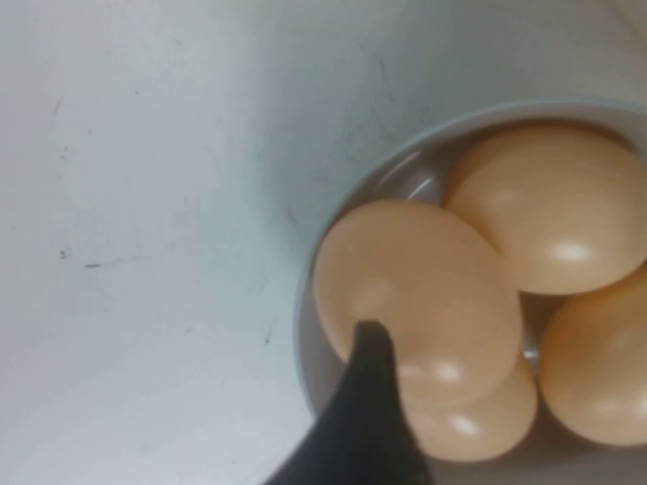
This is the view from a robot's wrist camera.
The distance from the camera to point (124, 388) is 0.23 m.
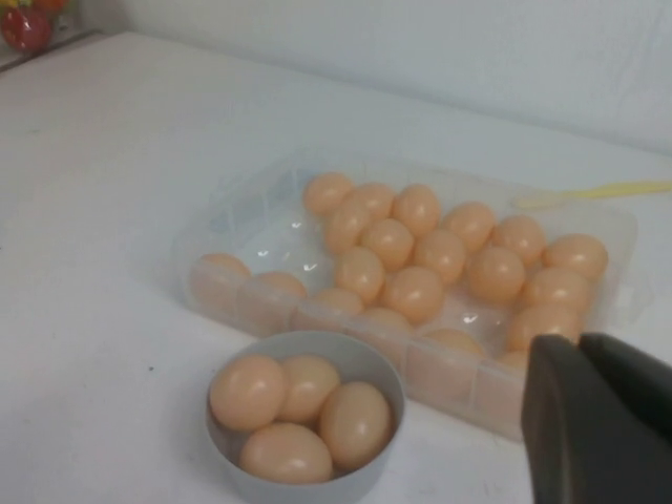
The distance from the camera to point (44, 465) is 0.39 m.
